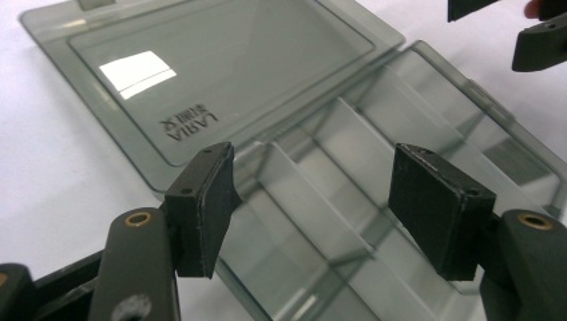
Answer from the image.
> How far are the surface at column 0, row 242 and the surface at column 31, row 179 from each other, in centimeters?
It's about 2.9 centimeters.
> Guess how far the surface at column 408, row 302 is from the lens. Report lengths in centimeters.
About 12.0 centimeters.
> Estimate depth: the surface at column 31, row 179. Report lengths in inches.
It's 5.4 inches away.
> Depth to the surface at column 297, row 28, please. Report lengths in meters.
It's roughly 0.237 meters from the lens.
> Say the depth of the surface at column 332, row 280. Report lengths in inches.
Maybe 5.9 inches.
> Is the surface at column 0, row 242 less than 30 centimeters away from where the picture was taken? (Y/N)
Y
